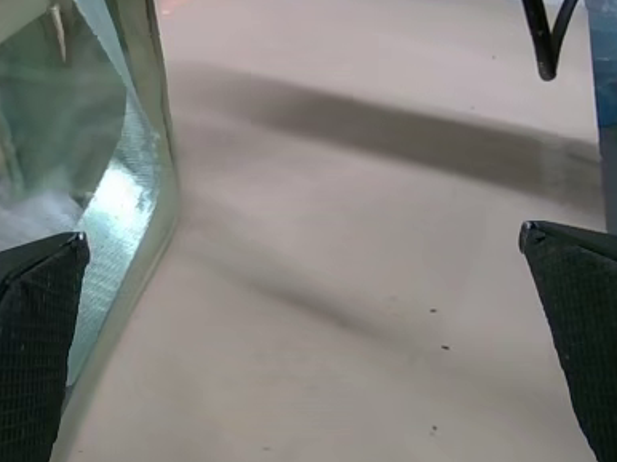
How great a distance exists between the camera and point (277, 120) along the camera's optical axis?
1.329ft

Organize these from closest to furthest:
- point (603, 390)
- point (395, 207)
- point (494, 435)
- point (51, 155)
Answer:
point (603, 390)
point (494, 435)
point (51, 155)
point (395, 207)

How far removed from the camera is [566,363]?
0.095 meters

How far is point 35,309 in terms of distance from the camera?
7.8 cm

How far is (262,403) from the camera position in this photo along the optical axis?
0.235 m

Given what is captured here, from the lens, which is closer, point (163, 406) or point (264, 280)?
point (163, 406)

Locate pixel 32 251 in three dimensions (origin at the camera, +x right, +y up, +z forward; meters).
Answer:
(-0.039, -0.003, 0.087)

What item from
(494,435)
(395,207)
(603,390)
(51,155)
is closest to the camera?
(603,390)

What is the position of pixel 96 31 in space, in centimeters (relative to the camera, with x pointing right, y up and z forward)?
(-7.8, 7.4, 22.5)

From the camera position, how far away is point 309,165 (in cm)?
36.4

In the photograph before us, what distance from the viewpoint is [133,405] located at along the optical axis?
0.232 meters

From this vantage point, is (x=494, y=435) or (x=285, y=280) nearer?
(x=494, y=435)

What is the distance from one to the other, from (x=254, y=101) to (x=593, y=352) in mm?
361

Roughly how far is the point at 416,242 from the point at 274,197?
7.9 centimetres

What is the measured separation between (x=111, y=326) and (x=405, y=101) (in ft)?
0.841

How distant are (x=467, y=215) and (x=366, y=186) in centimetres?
5.5

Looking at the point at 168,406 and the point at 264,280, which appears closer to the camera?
the point at 168,406

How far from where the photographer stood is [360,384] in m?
0.243

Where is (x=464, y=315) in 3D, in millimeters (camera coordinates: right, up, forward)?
(65, -35, 273)

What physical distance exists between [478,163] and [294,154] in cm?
10.5

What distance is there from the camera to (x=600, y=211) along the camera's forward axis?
33.4 centimetres

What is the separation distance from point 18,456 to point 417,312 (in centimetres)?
21.9

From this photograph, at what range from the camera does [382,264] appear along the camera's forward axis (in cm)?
29.8
